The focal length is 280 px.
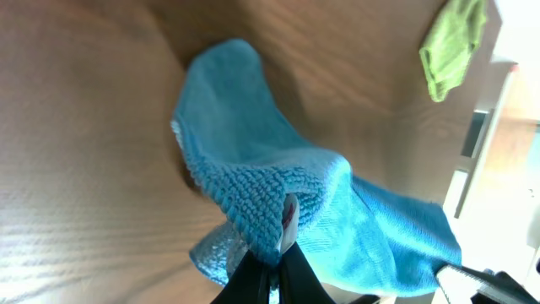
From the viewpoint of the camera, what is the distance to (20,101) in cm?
15.8

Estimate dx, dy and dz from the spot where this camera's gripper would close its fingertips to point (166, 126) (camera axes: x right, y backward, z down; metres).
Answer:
(-0.083, -0.123, -0.055)

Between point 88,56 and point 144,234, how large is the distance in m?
0.14

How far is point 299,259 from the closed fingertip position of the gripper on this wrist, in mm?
23

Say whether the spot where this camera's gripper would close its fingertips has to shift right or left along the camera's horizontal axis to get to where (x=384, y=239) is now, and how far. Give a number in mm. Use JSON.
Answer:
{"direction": "right", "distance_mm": 97}

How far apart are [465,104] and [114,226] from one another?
82.9 cm

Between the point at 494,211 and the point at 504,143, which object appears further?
the point at 494,211

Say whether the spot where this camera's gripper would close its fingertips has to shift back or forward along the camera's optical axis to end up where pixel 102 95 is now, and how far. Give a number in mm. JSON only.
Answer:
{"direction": "forward", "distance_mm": 88}

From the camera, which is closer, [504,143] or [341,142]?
[341,142]

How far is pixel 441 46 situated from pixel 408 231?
1.276 feet

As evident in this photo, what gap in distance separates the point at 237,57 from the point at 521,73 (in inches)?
51.65

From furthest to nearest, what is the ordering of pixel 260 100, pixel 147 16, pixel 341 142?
pixel 341 142
pixel 260 100
pixel 147 16

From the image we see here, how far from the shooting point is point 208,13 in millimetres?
216

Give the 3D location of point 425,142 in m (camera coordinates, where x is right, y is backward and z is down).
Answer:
(0.336, -0.597, -0.023)

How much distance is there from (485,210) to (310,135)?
147.3cm

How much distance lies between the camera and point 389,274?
0.765ft

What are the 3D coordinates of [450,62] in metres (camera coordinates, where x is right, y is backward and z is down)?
(0.321, -0.490, -0.162)

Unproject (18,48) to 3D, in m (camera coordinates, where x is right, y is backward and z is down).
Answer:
(-0.142, -0.152, -0.058)

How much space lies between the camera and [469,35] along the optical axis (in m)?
0.49

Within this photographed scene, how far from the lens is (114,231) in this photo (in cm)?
21.2

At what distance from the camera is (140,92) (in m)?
0.20

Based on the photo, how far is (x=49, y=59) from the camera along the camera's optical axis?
161 millimetres

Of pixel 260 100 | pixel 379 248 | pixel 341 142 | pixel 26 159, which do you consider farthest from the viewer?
pixel 341 142

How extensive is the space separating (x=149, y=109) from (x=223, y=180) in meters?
0.14

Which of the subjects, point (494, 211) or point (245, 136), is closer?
point (245, 136)

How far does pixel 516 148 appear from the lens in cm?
145.4

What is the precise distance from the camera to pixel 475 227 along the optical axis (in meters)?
1.30
